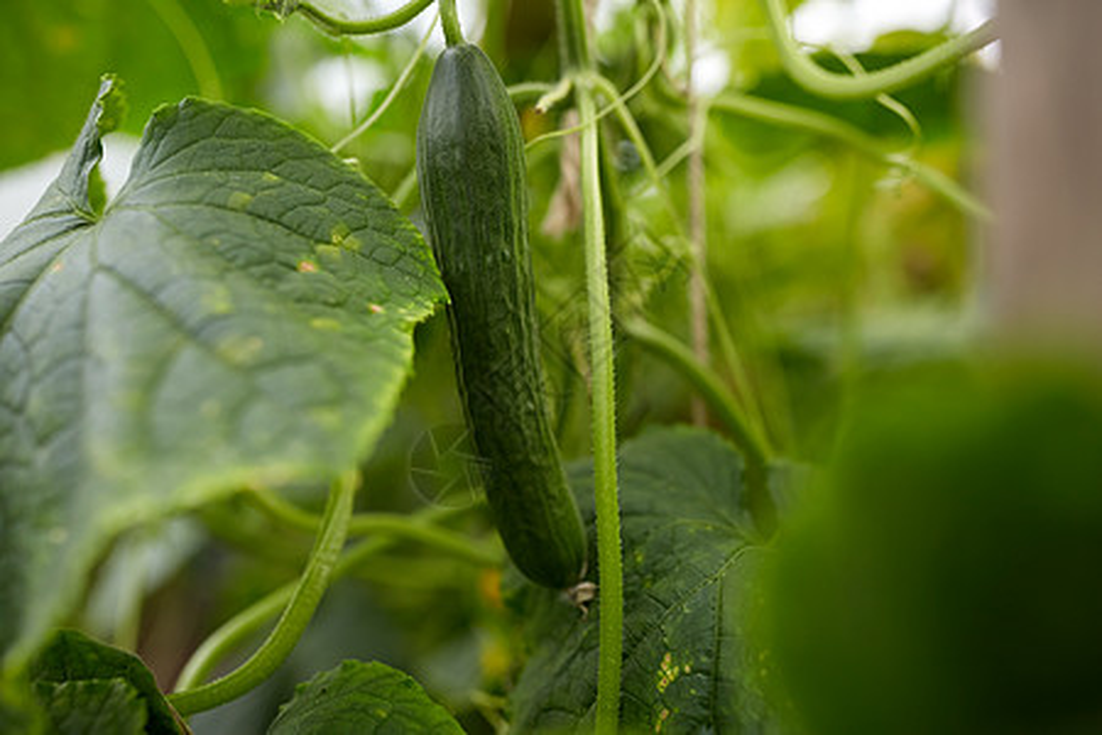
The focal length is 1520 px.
> Let me know the length of the cucumber located at (495,309). Use centimeters.
about 17.5 cm
> Guess how far the cucumber located at (495,309) is from the lens. Use centimeters.
about 49.0 cm
